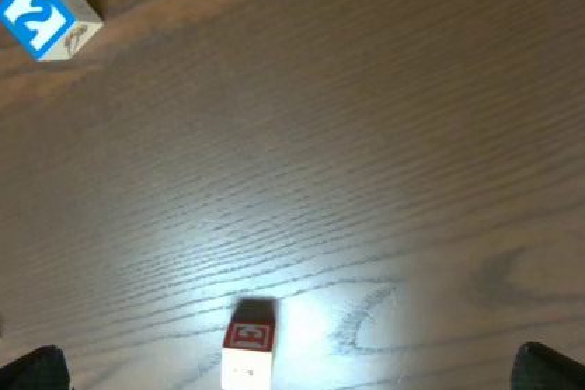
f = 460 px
<question>If a detector's box for the cube near (249, 345) landed squarely on the block near (45, 13), is the box displaced to the right or left of where it belongs?
1. left
2. right</question>
<answer>1.</answer>
<question>Which word, right or left, makes 'the block near (45, 13) is not to the ___ of the gripper' true from the camera's view?
1. left
2. right</question>
<answer>2.</answer>
<question>If pixels are streamed from the bottom row upward, does the block near (45, 13) arrive before the cube near (249, 345)?
1. no
2. yes</question>
<answer>1.</answer>
